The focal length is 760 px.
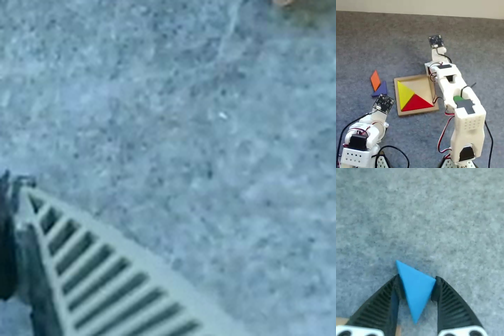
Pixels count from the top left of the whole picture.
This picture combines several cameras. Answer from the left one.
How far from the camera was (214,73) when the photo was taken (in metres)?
0.130

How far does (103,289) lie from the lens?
0.100 meters

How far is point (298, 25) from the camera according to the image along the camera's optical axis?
0.130 metres

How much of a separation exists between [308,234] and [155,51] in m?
0.039

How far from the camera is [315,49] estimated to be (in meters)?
0.130

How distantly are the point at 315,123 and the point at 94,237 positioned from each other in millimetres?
43

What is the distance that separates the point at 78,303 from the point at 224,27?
0.184 ft

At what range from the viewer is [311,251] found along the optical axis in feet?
0.430

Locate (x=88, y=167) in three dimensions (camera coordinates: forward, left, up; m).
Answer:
(0.131, 0.014, 0.000)

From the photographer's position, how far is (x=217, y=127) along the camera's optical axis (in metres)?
0.130

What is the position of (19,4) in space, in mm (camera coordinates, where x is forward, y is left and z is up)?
(130, 26, 29)

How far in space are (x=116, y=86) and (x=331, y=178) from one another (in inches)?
1.51

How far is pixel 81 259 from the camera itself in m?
0.106

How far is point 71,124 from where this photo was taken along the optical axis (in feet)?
0.429

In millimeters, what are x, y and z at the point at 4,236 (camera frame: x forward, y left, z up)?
(119, 26, -11)

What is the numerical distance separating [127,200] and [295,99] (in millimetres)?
33

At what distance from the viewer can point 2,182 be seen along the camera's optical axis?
12.8 centimetres
